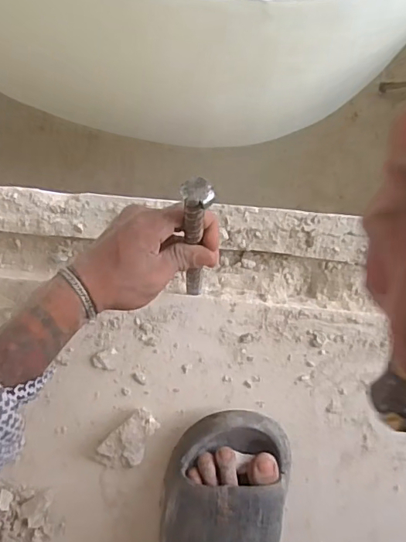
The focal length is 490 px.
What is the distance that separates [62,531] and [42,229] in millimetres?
330

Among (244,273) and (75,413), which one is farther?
(244,273)

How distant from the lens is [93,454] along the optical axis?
521 millimetres

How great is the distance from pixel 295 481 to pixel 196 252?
0.892 ft

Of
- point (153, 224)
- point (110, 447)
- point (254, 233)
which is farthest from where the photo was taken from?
point (254, 233)

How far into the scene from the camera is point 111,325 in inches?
20.35

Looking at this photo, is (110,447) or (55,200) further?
(55,200)

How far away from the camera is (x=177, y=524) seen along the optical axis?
0.473 meters

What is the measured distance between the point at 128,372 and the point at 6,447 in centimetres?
17.5

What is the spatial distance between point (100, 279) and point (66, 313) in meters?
0.038

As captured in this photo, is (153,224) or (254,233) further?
(254,233)

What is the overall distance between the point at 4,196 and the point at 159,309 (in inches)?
8.81

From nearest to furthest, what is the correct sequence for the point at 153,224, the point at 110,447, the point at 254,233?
the point at 153,224, the point at 110,447, the point at 254,233

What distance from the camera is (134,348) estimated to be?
51.9 cm

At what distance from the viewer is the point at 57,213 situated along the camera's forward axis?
55.0 centimetres

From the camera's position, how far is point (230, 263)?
0.574 meters

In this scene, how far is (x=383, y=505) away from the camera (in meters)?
0.524

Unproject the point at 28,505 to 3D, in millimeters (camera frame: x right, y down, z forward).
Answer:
(-186, 248, 518)

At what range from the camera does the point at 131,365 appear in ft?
1.703

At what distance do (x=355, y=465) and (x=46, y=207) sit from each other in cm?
43.7

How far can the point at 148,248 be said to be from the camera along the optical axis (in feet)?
1.323

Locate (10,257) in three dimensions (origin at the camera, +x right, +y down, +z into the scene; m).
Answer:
(-0.232, -0.016, 0.576)

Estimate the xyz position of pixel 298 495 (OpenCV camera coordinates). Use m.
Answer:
(0.099, 0.234, 0.521)
